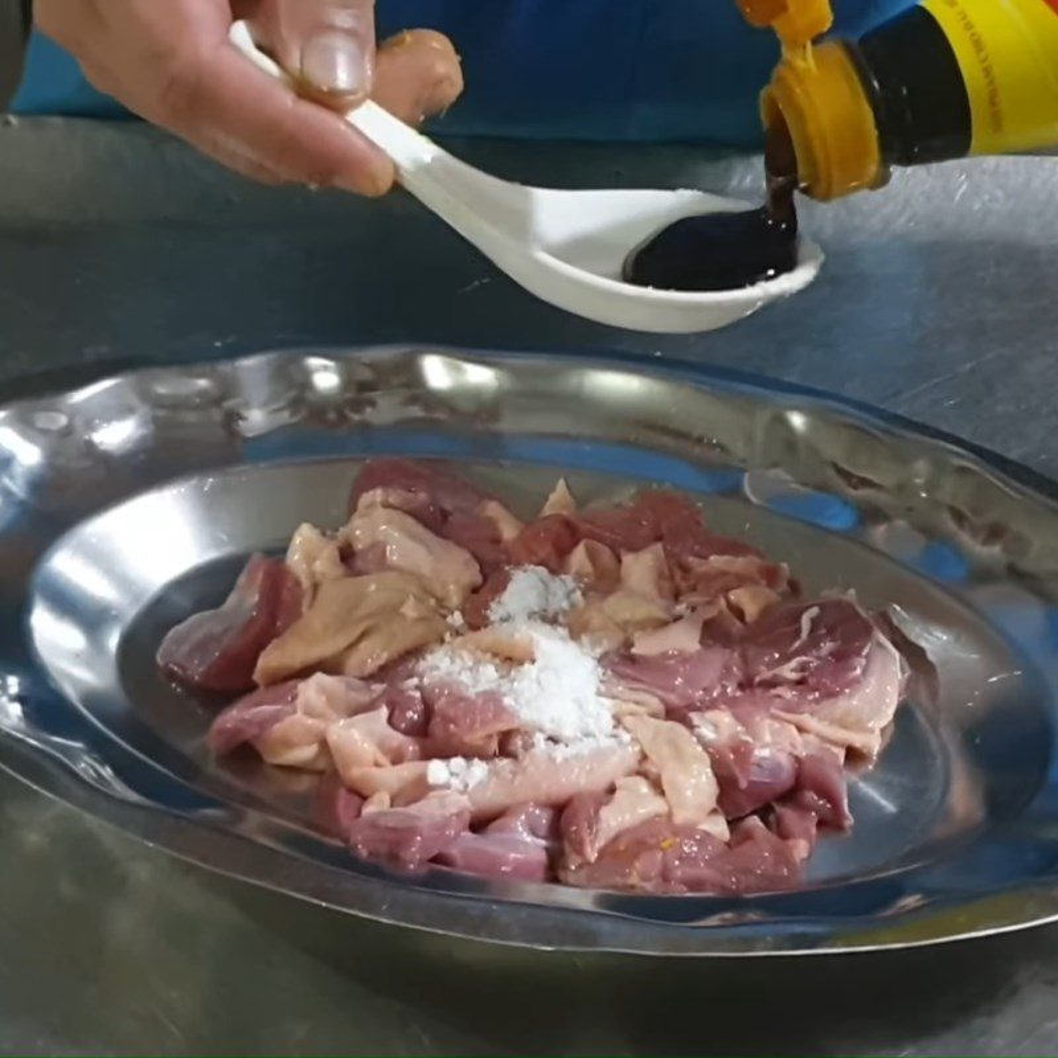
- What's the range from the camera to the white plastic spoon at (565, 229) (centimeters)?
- Measured from the camera, the white plastic spoon at (565, 229) is 57.5cm away.
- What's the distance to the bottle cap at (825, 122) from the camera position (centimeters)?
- Measured from the camera, the bottle cap at (825, 122) is 55.1cm away.
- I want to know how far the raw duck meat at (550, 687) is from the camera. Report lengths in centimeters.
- From where the picture was taken, the raw duck meat at (550, 687) is about 54.1cm away.
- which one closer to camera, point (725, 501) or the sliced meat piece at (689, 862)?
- Between point (725, 501) and the sliced meat piece at (689, 862), the one that comes first in depth is the sliced meat piece at (689, 862).
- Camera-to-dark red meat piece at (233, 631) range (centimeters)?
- The image puts the dark red meat piece at (233, 631) at a depth of 56.0cm.
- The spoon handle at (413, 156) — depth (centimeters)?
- In this image, the depth of the spoon handle at (413, 156) is roughly 56.5cm.
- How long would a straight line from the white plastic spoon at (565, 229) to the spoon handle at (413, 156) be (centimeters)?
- The white plastic spoon at (565, 229) and the spoon handle at (413, 156) are 4.0cm apart.
